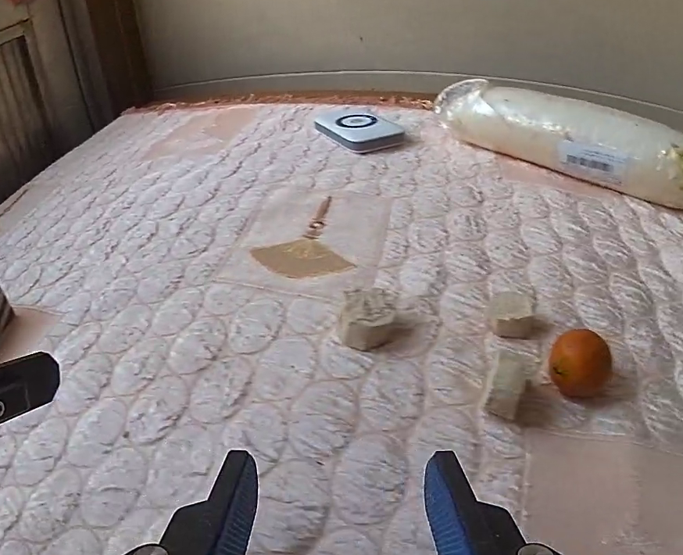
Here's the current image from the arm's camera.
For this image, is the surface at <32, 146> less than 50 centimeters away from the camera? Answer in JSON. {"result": false}
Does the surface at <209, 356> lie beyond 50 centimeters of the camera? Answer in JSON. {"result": false}
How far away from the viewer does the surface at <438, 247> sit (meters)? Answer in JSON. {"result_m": 0.321}
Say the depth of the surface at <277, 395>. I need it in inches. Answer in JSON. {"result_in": 9.0}
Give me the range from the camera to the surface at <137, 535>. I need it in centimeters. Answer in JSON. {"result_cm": 17.1}
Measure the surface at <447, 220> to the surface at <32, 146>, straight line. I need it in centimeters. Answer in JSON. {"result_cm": 66.9}
